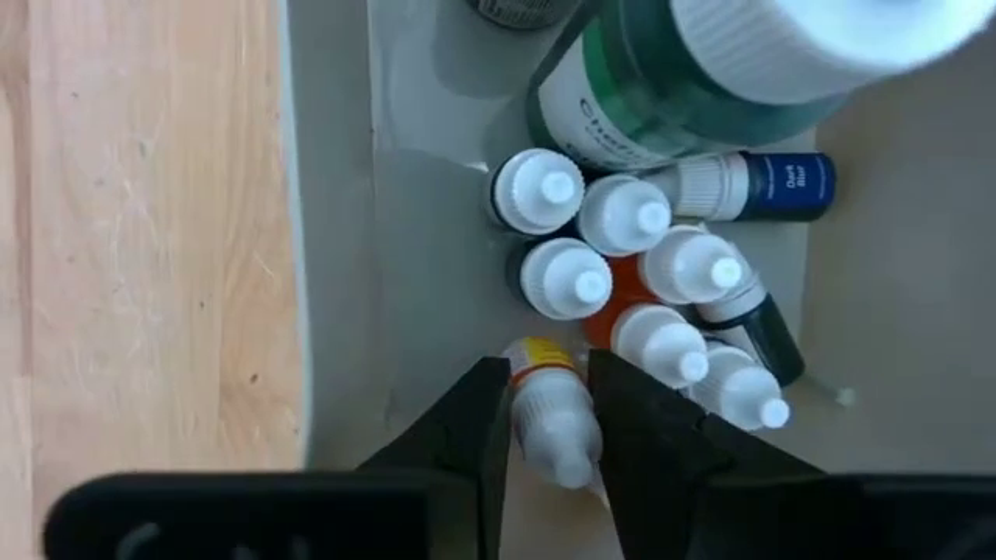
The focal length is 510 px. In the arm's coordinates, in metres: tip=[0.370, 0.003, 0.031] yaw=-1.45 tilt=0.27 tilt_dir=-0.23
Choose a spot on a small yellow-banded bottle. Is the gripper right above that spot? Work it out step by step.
Small yellow-banded bottle: at (554, 408)
Going straight down, the gripper lands at: (548, 368)
Offset right in the image ≈ -0.003 m
Offset up in the image ≈ -0.002 m
Image right, in the arm's axes = (cos(yaw), sin(yaw)) = (cos(-1.45), sin(-1.45)) = (0.121, -0.993)
Image up, in the arm's axes = (-sin(yaw), cos(yaw)) = (0.993, 0.121)
Move = offset right * image right + offset up * image up = -0.003 * (0.121, -0.993) + (-0.002) * (0.993, 0.121) = (-0.002, 0.003) m
New position = tip + move = (0.370, 0.003) + (-0.002, 0.003) = (0.368, 0.006) m
Distance to move = sqrt((-0.002)^2 + 0.003^2) = 0.004 m
Lined up (within 0.02 m)? 0.004 < 0.02, so yes
